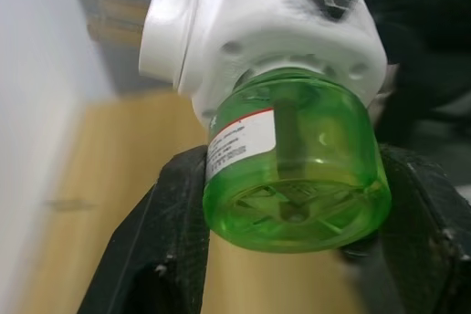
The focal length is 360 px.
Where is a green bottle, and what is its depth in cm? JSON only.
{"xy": [296, 181], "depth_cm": 6.8}
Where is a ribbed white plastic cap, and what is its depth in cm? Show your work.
Location: (172, 7)
Edges: (145, 26), (188, 36)
Apparent size = sqrt((188 - 145)**2 + (36 - 26)**2) = 44 px
Actual size ~ 1.2 cm
Distance from the camera = focal length * actual size / apparent size = 360 * 1.2 / 44 = 9.8 cm
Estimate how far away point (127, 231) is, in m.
0.06
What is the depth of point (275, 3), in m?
0.09
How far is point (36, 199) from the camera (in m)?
0.39
